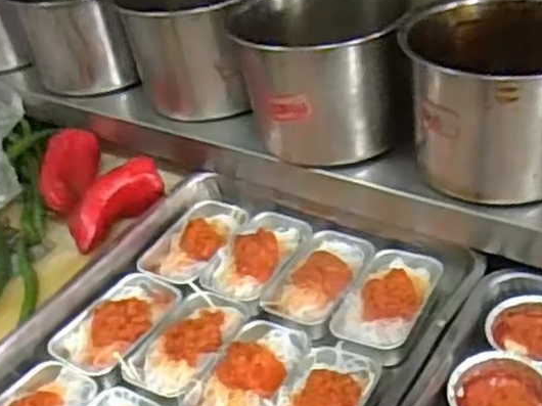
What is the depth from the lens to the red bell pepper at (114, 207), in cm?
81.2
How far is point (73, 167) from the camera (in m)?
0.848
